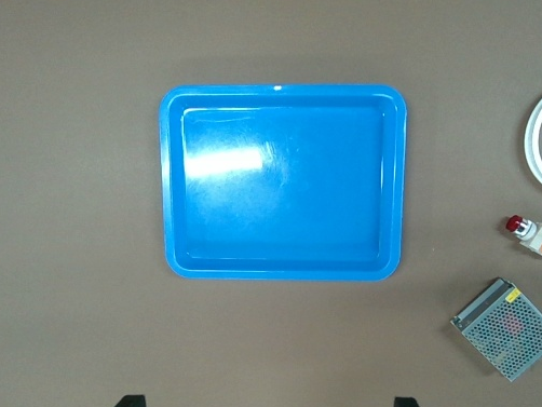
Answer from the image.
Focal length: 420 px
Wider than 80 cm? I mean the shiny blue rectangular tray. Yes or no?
No.
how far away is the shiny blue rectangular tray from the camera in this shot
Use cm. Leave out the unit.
59.7
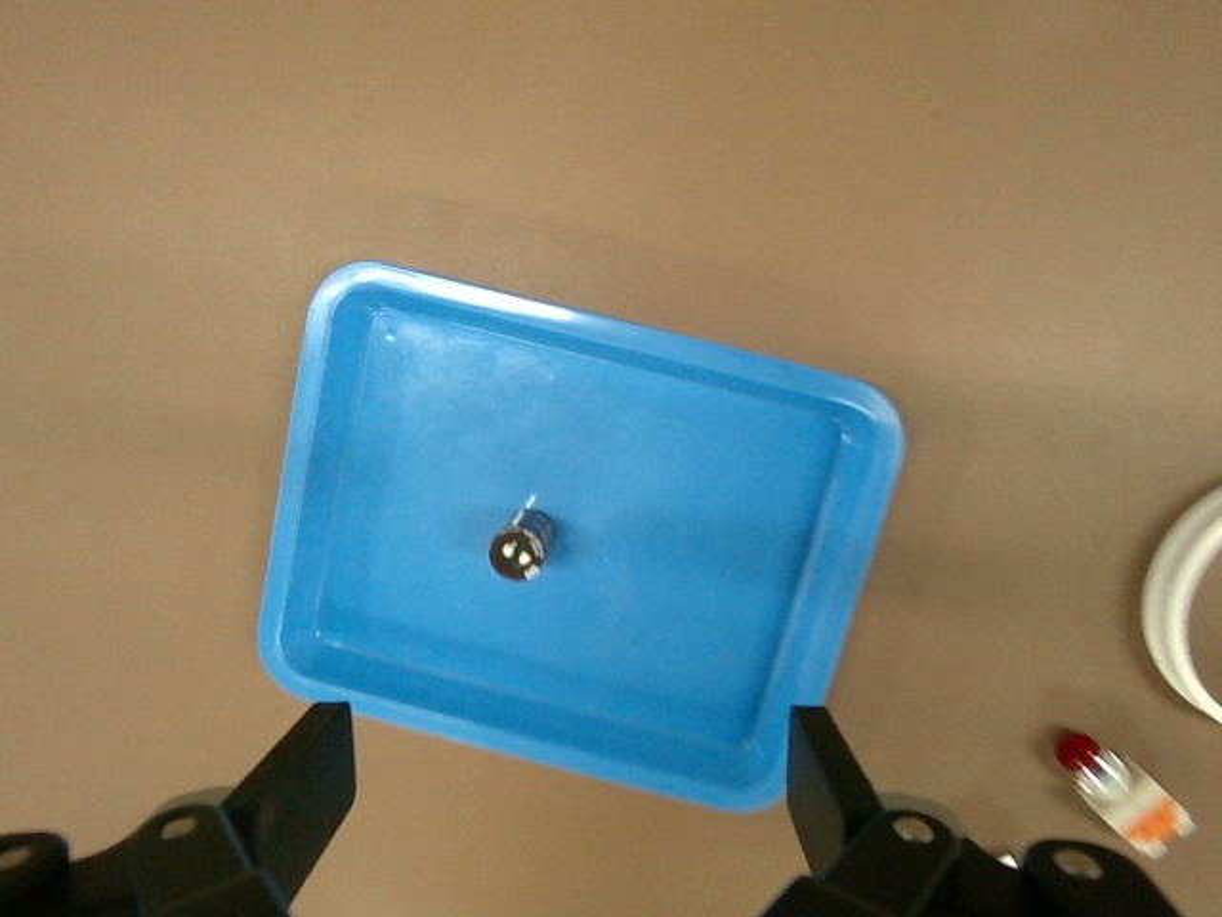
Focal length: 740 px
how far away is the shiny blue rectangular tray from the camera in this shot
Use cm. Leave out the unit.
43.2
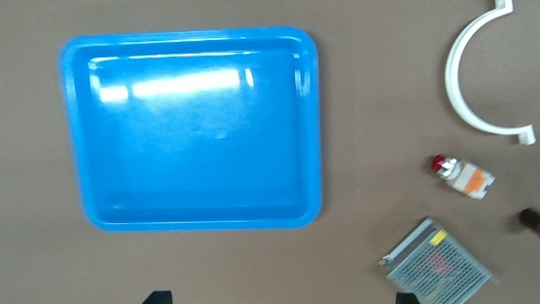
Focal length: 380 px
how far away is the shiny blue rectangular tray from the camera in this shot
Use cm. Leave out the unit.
52.1
